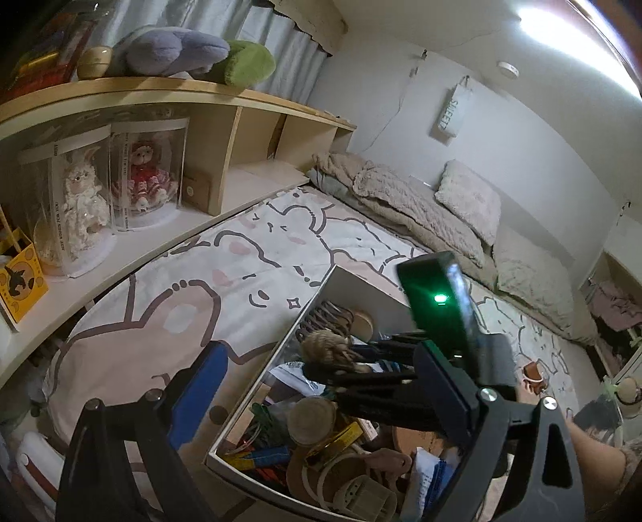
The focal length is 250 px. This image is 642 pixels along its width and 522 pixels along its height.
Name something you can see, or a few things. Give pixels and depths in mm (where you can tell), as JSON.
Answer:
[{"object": "bear-print sheet", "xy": [248, 257], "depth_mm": 469}, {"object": "box", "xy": [281, 353]}]

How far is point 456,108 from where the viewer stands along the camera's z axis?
0.87 meters

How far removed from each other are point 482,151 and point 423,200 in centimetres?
57.8

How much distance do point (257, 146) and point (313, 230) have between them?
1.760 feet

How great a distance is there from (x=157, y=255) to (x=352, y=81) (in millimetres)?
1337

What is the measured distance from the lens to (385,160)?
123.3cm

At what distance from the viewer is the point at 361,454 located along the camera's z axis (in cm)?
20.5

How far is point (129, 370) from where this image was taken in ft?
0.70

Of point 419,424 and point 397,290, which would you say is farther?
point 397,290

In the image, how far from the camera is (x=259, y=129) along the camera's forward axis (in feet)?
2.80

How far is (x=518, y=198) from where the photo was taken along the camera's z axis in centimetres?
102.3

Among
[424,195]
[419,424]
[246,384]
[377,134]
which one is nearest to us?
[419,424]

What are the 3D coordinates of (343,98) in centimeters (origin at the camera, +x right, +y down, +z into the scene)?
(13.9, -99.3, 112.3)

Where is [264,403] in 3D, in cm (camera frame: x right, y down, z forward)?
(-6.5, 15.3, 26.3)

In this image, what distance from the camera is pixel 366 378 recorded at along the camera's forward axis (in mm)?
165

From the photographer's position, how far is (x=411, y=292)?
0.430 ft

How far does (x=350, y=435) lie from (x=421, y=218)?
2.905 feet

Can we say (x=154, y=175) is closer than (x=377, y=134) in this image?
Yes
